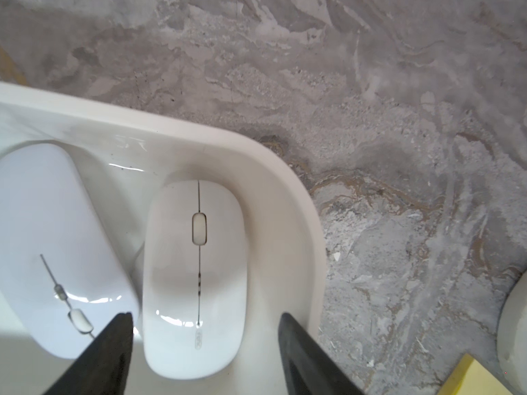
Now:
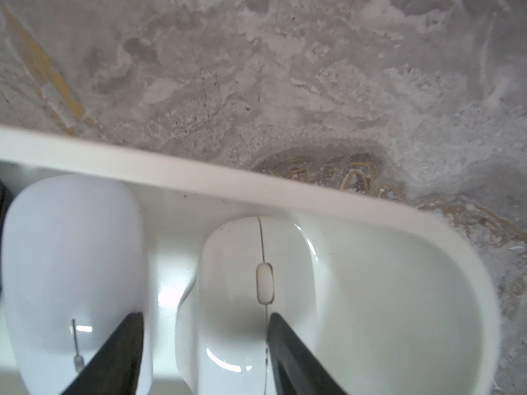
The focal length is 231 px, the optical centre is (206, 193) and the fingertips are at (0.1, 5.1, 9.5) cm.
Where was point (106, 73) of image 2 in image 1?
[58, 72]
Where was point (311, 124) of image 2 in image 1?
[225, 112]
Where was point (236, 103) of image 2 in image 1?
[163, 96]
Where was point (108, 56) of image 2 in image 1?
[60, 60]
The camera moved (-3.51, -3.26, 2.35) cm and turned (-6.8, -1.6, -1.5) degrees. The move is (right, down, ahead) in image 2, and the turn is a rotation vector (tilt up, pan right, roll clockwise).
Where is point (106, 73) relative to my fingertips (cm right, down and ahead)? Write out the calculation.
In image 1: (58, 72)
Lens distortion: small
Corrected for the turn = (58, 72) rotated by (6.8, 1.6, 1.5) degrees = (60, 33)
Shift in x = 60 - 106 = -46 px
Pixels from centre = 60 - 206 = -146 px
Depth = (focal length * move right - pixels from centre * move ahead) / shift = (231 * (-3.51) - (-146) * 2.35) / (-46) = (-810.81 - (-343.1)) / (-46) = -467.71 / (-46) = 10.2 cm
Right of the camera ≈ -4.4 cm
Down from the camera ≈ -5.0 cm
Offset = (right, down, depth) - fingertips = (-4.4, -5.0, 10.2) - (0.1, 5.1, 9.5) = (-4.5, -10.1, 0.7) cm
Between the fingers? no
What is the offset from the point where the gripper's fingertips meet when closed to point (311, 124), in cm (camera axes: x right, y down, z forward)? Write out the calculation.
In image 1: (225, 112)
Lens distortion: small
Corrected for the turn = (225, 112) rotated by (6.8, 1.6, 1.5) degrees = (235, 80)
Shift in x = 235 - 311 = -76 px
Pixels from centre = 235 - 206 = 29 px
Depth = (focal length * move right - pixels from centre * move ahead) / shift = (231 * (-3.51) - 29 * 2.35) / (-76) = (-810.81 - 68.15) / (-76) = -878.96 / (-76) = 11.6 cm
Right of the camera ≈ 5.3 cm
Down from the camera ≈ -3.3 cm
Offset = (right, down, depth) - fingertips = (5.3, -3.3, 11.6) - (0.1, 5.1, 9.5) = (5.2, -8.4, 2.1) cm
Between the fingers? no
